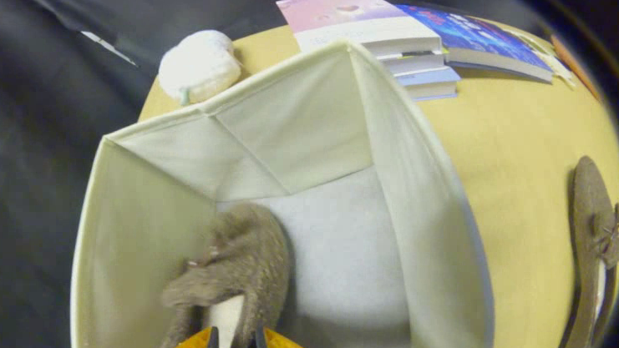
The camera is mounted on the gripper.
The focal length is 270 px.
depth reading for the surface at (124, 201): 14.9 cm
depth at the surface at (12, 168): 28.0 cm
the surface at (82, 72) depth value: 44.1 cm
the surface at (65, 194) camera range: 38.8 cm
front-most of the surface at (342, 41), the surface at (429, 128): the surface at (429, 128)
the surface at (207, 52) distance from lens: 34.8 cm
